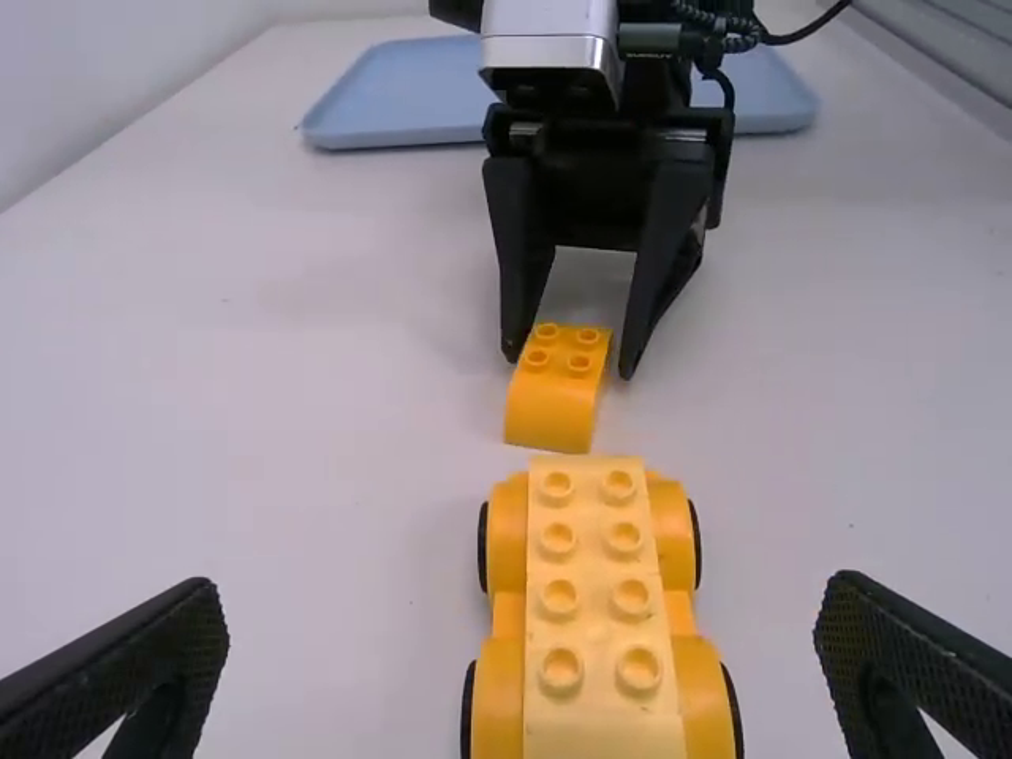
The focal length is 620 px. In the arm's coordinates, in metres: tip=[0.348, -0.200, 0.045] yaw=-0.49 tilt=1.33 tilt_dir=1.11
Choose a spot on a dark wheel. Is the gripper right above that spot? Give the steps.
Dark wheel: pixel (468, 679)
Where the gripper would land: (548, 720)
Error right in the picture ≈ -0.020 m
Error up in the picture ≈ 0.016 m
Picture right, in the arm's axes = (cos(yaw), sin(yaw)) = (cos(-0.49), sin(-0.49)) = (0.882, -0.471)
Picture up, in the arm's axes = (-sin(yaw), cos(yaw)) = (0.471, 0.882)
Move = error right × picture right + error up × picture up = -0.020 × (0.882, -0.471) + 0.016 × (0.471, 0.882) = (-0.010, 0.024) m
Goal = tip + move = (0.348, -0.200) + (-0.010, 0.024) = (0.338, -0.176) m
Length of the move = √((-0.010)² + 0.024²) = 0.026 m
Lined up (within 0.02 m)? 0.026 ≥ 0.02, so no
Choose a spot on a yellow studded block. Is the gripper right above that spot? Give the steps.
Yellow studded block: pixel (554, 396)
Where the gripper would land: (548, 720)
Error right in the picture ≈ 0.004 m
Error up in the picture ≈ 0.116 m
Picture right, in the arm's axes = (cos(yaw), sin(yaw)) = (cos(-0.49), sin(-0.49)) = (0.882, -0.471)
Picture up, in the arm's axes = (-sin(yaw), cos(yaw)) = (0.471, 0.882)
Move = error right × picture right + error up × picture up = 0.004 × (0.882, -0.471) + 0.116 × (0.471, 0.882) = (0.058, 0.100) m
Goal = tip + move = (0.348, -0.200) + (0.058, 0.100) = (0.406, -0.100) m
Length of the move = √(0.058² + 0.100²) = 0.116 m
Lined up (within 0.02 m)? 0.116 ≥ 0.02, so no
